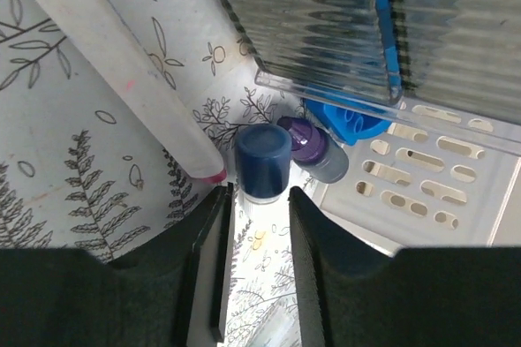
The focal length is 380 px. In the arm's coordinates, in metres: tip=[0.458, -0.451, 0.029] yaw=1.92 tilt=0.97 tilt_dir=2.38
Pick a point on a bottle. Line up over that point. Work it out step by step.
Bottle: at (318, 154)
Spot straight below the gripper: (258, 187)
Offset right in the image: about 0.036 m
Offset up in the image: about 0.000 m
Image right, in the arm's axes = (cos(yaw), sin(yaw)) = (cos(1.92), sin(1.92)) = (-0.342, 0.940)
Image up, in the arm's axes = (-sin(yaw), cos(yaw)) = (-0.940, -0.342)
Move = offset right * image right + offset up * image up = 0.036 * (-0.342, 0.940) + 0.000 * (-0.940, -0.342) = (-0.012, 0.034) m
Target = tip + move = (0.458, -0.451) + (-0.012, 0.034) = (0.446, -0.417) m
Distance to move = sqrt((-0.012)^2 + 0.034^2) = 0.036 m
Lined up to begin with (within 0.02 m)? 0.036 >= 0.02, so no
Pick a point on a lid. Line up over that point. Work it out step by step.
Lid: at (263, 139)
Spot straight below the gripper: (258, 187)
Offset right in the image: about 0.002 m
Offset up in the image: about 0.021 m
Image right, in the arm's axes = (cos(yaw), sin(yaw)) = (cos(1.92), sin(1.92)) = (-0.342, 0.940)
Image up, in the arm's axes = (-sin(yaw), cos(yaw)) = (-0.940, -0.342)
Move = offset right * image right + offset up * image up = 0.002 * (-0.342, 0.940) + 0.021 * (-0.940, -0.342) = (-0.020, -0.005) m
Target = tip + move = (0.458, -0.451) + (-0.020, -0.005) = (0.438, -0.456) m
Distance to move = sqrt((-0.020)^2 + (-0.005)^2) = 0.021 m
Lined up to begin with (within 0.02 m)? 0.021 >= 0.02, so no
